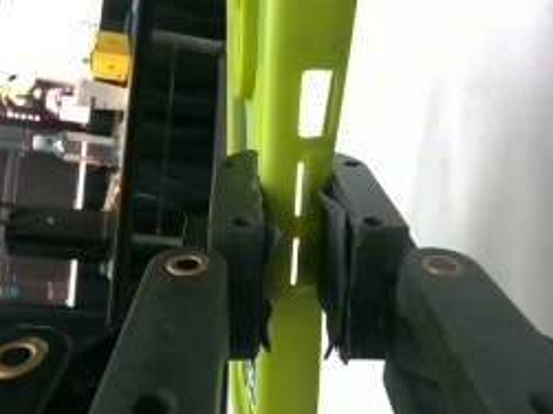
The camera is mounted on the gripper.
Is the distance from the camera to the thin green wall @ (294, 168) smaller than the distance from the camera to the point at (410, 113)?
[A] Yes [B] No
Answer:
[A]
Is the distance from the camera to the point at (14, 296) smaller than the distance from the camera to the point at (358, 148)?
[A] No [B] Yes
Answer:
[A]
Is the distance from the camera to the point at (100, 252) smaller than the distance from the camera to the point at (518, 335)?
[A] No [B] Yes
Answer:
[A]
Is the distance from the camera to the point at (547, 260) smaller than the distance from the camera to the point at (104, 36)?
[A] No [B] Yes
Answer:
[B]
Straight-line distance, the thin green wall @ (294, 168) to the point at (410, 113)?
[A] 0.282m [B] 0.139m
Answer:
[B]
